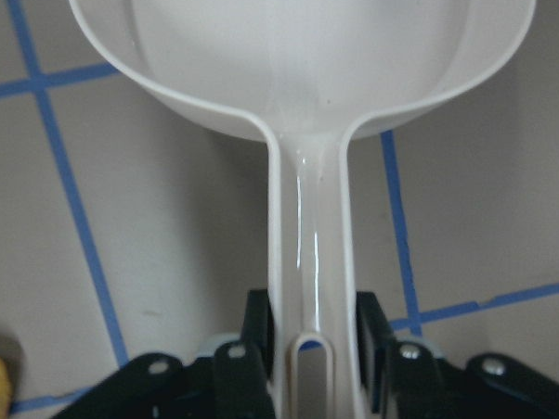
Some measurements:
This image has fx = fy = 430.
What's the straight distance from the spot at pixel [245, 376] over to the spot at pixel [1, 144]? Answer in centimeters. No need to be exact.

29 centimeters

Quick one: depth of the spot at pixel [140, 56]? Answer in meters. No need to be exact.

0.20 meters

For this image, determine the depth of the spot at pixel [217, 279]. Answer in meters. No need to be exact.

0.32 meters

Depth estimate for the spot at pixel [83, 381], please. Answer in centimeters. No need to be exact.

33 centimeters

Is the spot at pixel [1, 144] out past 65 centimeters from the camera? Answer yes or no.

No

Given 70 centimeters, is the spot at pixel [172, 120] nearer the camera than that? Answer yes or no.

Yes

